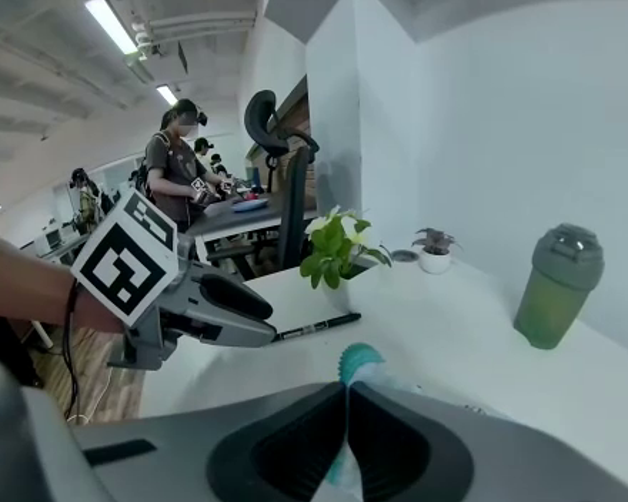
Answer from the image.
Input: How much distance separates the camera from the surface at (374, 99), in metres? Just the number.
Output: 0.495
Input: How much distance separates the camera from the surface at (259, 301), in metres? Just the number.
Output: 0.248
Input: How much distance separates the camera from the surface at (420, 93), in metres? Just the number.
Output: 0.503
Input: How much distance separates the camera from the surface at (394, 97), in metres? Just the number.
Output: 0.503
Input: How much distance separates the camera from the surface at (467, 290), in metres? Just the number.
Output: 0.311
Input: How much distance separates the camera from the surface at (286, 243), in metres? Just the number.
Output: 0.581
